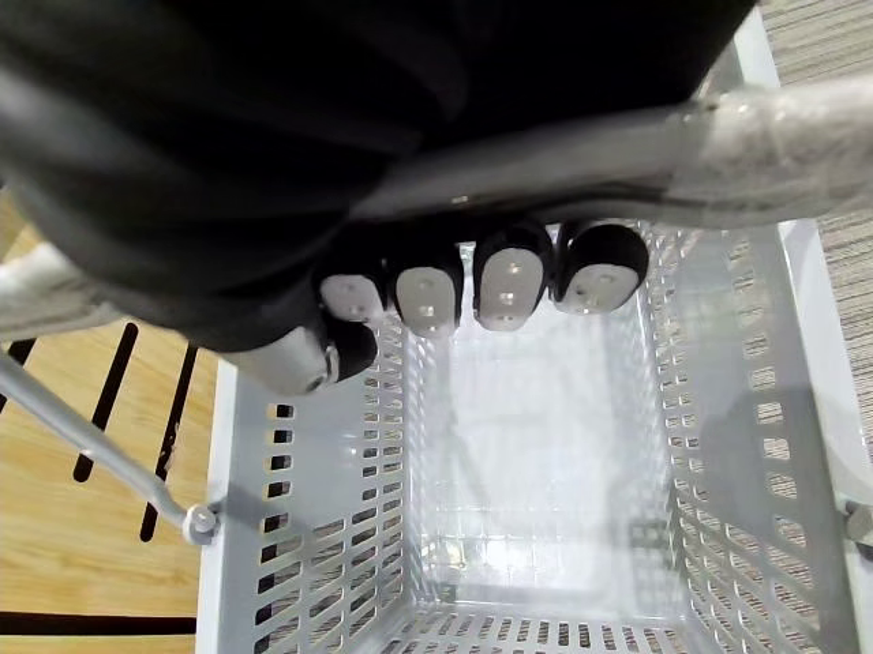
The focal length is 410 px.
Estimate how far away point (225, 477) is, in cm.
20.0
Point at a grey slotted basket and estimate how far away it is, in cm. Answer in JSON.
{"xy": [619, 483], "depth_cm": 32.0}
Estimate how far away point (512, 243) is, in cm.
7.7
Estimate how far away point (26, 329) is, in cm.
9.3
